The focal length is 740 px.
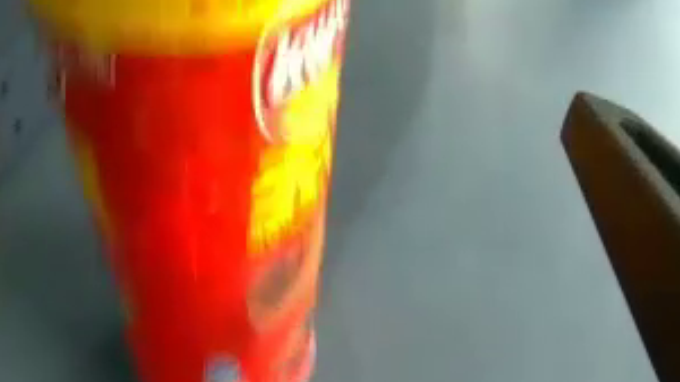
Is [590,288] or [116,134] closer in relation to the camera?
[116,134]

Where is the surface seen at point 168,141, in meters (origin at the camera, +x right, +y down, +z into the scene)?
(-0.035, -0.010, 0.146)

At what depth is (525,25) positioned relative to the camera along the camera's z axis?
0.393 m

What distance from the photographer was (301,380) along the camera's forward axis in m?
0.261

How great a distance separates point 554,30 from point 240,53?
295 millimetres

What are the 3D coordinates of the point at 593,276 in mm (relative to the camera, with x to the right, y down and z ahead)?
(93, 32, 294)

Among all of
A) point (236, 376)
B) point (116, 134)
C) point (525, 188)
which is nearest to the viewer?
point (116, 134)

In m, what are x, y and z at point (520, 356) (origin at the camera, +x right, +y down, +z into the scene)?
(0.061, 0.057, 0.273)

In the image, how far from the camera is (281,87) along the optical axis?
0.469 feet

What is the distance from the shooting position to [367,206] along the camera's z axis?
0.313 m

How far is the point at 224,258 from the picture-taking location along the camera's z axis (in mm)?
179

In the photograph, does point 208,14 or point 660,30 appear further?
point 660,30

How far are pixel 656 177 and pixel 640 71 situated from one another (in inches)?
11.13

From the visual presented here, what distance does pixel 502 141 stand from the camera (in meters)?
0.339

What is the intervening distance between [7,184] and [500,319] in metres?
0.212

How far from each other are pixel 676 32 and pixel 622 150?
30.9cm

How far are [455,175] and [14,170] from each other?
0.641ft

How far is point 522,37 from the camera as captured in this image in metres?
0.387

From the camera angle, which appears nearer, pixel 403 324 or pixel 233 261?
pixel 233 261

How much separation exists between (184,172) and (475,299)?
0.532ft

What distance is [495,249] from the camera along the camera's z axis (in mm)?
300

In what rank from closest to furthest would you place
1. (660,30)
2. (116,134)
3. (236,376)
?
(116,134) → (236,376) → (660,30)

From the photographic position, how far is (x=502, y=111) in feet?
1.150
